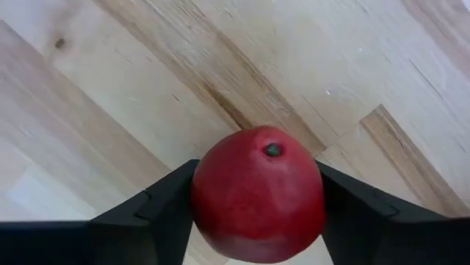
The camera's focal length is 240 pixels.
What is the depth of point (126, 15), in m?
0.090
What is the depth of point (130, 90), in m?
0.098
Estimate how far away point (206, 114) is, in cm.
10.0
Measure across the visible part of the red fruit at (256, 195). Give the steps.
Actual size ≈ 4.2 cm
Edge pixels: (193, 205), (321, 186)
Size in the image = √((321 − 193)² + (205 − 186)²) = 129 px
